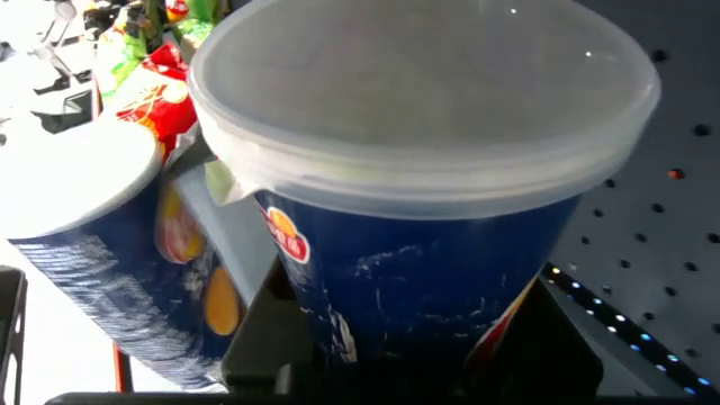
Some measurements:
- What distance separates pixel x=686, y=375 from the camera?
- 8.3 in.
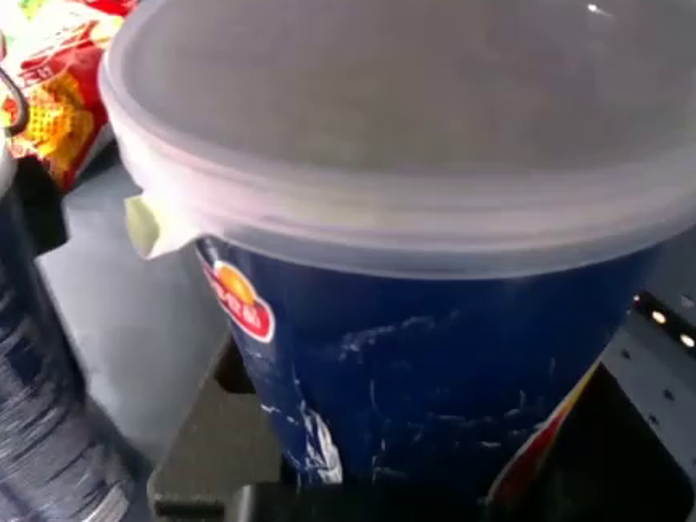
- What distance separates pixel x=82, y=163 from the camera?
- 17.4 in.
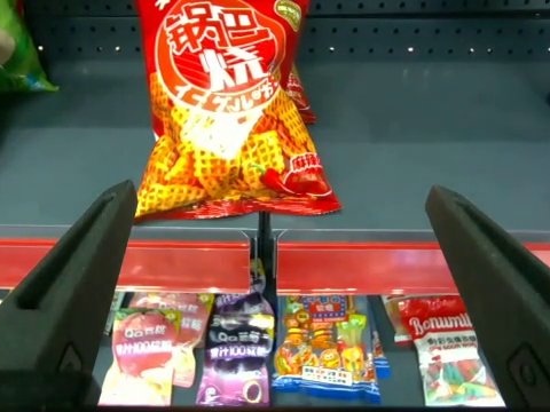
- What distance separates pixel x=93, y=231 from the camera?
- 3.7 in.
